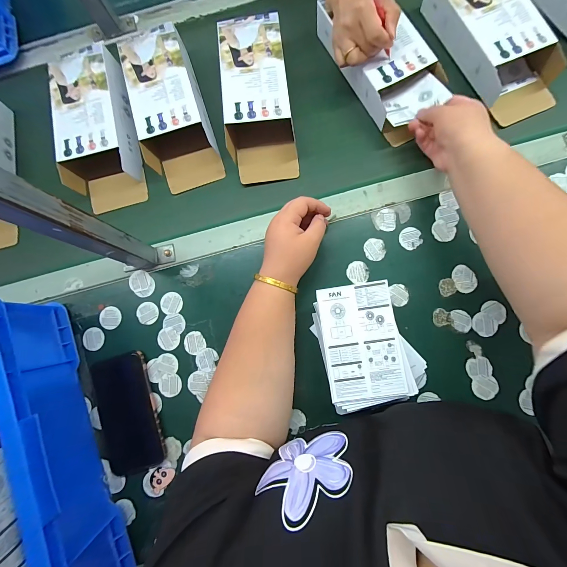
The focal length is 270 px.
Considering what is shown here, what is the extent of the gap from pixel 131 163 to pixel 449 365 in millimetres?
556

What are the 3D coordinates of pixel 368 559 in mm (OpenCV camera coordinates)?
(58, 191, 188)

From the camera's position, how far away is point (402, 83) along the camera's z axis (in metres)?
0.411

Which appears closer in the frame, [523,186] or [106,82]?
[523,186]

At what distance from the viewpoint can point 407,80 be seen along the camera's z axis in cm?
40.7

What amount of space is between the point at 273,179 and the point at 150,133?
7.51 inches

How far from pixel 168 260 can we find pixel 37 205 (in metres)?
0.191

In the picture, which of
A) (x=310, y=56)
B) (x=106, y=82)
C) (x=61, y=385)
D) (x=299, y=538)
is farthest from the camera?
(x=310, y=56)

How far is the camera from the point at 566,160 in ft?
1.284

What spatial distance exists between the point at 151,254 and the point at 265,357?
9.10 inches

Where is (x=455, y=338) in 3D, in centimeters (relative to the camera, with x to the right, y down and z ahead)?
(24.0, 7.6, 37.9)

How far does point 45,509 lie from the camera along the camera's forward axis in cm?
27.6

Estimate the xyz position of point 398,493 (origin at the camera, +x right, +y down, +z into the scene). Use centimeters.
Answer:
(9.2, 16.9, 21.9)

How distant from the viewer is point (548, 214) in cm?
26.0

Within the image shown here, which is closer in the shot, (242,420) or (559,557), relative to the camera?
(559,557)

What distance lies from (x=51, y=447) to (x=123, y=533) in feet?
0.528

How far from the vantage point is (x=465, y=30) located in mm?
389

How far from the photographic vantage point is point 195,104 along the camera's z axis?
0.404 meters

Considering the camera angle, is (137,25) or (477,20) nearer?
(477,20)

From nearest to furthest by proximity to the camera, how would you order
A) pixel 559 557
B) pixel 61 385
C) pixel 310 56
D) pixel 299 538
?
pixel 559 557, pixel 299 538, pixel 61 385, pixel 310 56

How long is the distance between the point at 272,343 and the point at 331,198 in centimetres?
23.7

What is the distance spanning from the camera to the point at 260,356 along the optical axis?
1.063 feet

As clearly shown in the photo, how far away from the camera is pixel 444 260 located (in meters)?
0.390
